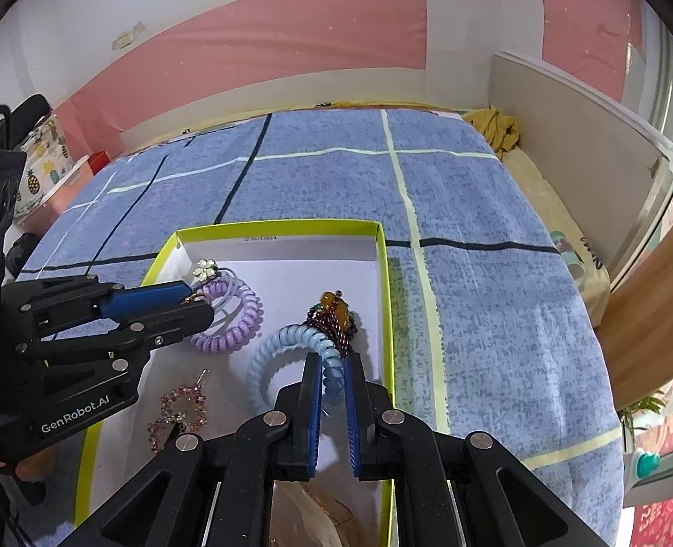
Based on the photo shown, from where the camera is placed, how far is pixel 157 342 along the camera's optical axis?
114mm

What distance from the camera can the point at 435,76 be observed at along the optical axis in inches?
38.75

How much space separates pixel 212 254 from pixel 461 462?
19.7 cm

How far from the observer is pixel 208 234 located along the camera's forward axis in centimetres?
18.5

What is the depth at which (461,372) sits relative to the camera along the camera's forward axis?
0.442 ft

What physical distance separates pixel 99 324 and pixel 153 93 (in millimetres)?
1556

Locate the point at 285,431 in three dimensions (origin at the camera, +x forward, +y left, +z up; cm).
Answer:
(7.1, 1.4, -4.4)

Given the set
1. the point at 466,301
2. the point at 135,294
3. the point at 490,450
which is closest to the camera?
the point at 490,450

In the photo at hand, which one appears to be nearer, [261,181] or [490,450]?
[490,450]

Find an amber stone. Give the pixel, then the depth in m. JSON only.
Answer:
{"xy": [335, 320], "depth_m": 0.137}

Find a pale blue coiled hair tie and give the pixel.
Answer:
(286,350)

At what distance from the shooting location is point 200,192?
28.3 centimetres

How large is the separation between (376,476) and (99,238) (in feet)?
1.240

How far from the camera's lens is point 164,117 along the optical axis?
1.184m

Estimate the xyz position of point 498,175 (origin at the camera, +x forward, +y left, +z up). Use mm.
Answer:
(257, -173, 107)

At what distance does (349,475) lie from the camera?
0.107 m

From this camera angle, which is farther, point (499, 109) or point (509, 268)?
point (499, 109)

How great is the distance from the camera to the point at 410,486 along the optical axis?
0.160 feet

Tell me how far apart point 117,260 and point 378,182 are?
271 mm
